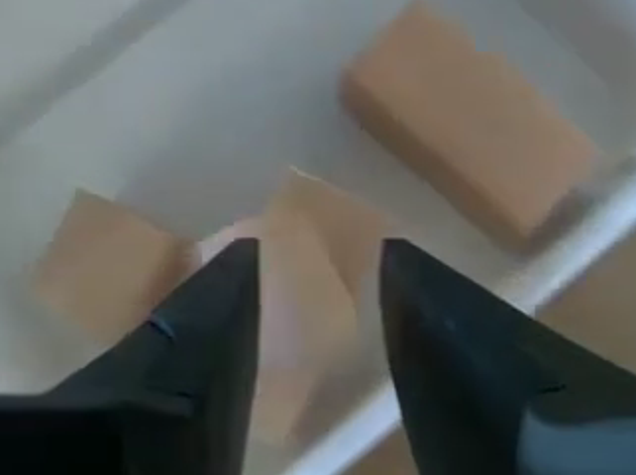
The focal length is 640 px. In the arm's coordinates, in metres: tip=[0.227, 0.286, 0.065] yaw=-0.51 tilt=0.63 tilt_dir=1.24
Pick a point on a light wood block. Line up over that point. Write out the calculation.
Light wood block: pixel (306, 222)
Spot straight below the gripper: (338, 292)
Offset right in the image ≈ -0.008 m
Offset up in the image ≈ 0.017 m
Image right, in the arm's axes = (cos(yaw), sin(yaw)) = (cos(-0.51), sin(-0.51)) = (0.873, -0.488)
Image up, in the arm's axes = (-sin(yaw), cos(yaw)) = (0.488, 0.873)
Move = offset right × image right + offset up × image up = -0.008 × (0.873, -0.488) + 0.017 × (0.488, 0.873) = (0.001, 0.019) m
Goal = tip + move = (0.227, 0.286) + (0.001, 0.019) = (0.228, 0.305) m
Length of the move = √(0.001² + 0.019²) = 0.019 m
Lined up before moving (within 0.02 m)? 0.019 < 0.02, so yes
